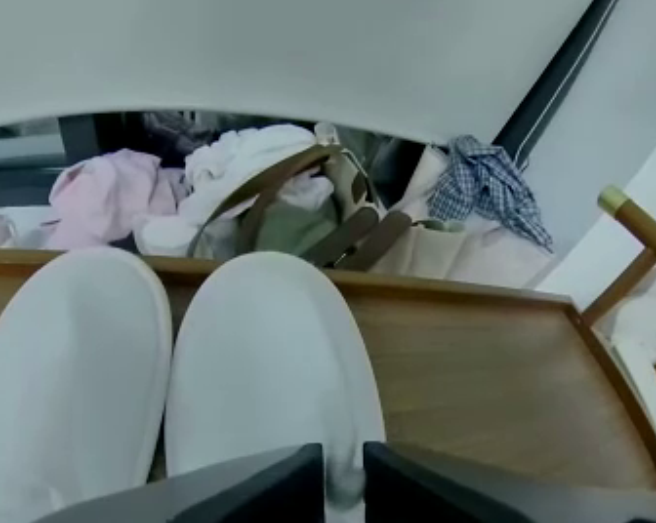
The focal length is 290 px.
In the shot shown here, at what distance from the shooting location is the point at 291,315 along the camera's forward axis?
13.6 cm

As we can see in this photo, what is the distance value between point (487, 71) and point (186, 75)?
554mm

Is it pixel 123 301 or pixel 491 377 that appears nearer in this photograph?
pixel 123 301

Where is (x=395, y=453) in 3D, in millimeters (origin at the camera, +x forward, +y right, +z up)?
(84, 22, -64)

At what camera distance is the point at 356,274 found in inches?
8.16

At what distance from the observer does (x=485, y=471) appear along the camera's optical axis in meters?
0.064

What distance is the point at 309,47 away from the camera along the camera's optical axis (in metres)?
0.438

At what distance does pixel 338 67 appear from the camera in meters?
0.473

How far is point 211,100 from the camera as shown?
46.5 cm

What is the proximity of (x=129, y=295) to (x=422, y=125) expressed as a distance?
24.69 inches

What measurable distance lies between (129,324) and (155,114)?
0.771m

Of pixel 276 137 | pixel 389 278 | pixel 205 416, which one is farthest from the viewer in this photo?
pixel 276 137

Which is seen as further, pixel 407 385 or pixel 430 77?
pixel 430 77

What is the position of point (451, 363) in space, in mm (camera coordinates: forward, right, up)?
(182, 85, -69)

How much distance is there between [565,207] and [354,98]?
0.468 metres

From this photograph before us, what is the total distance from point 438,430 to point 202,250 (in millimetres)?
373

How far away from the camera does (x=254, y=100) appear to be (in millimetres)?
485

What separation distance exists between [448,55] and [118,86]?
56.9 centimetres

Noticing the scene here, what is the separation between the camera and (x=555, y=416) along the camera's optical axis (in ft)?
0.540

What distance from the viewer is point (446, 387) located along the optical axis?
0.167 meters

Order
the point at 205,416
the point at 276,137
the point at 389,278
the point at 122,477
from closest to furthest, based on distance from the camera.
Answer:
the point at 122,477
the point at 205,416
the point at 389,278
the point at 276,137

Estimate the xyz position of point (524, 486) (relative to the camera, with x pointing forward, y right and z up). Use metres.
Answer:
(0.051, 0.049, -0.055)

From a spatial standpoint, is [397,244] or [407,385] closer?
[407,385]
